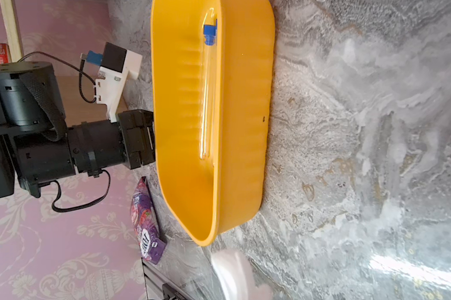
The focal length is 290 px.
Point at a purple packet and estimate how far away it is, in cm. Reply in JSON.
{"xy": [145, 221], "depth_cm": 64.1}
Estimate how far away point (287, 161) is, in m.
0.269
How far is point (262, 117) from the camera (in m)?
0.267
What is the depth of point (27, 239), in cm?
71.0
